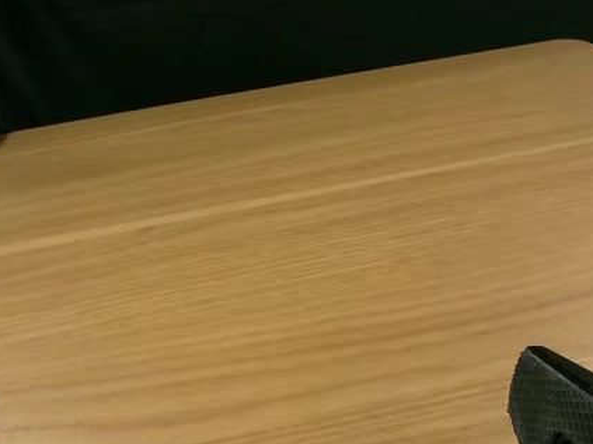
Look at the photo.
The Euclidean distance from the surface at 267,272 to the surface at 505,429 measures 160 mm.
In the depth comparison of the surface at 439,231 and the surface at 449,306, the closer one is the surface at 449,306.
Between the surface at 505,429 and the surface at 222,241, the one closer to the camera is the surface at 505,429.
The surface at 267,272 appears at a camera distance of 356 mm.
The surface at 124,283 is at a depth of 356 mm.
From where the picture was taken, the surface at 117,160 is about 502 mm away.
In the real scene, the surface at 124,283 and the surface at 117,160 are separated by 185 mm, point to point.
